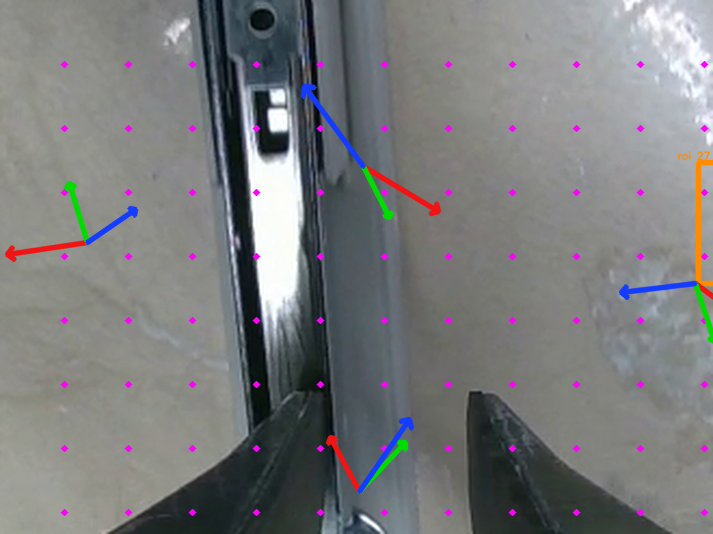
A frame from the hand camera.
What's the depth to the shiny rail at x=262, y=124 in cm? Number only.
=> 14
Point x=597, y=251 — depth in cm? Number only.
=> 16
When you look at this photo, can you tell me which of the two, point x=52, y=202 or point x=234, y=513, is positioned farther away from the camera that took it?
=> point x=52, y=202
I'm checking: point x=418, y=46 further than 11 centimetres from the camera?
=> yep
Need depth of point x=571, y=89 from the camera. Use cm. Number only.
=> 16
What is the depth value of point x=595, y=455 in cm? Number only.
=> 18
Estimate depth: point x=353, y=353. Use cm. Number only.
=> 16
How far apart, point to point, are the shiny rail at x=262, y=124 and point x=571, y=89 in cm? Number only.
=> 6
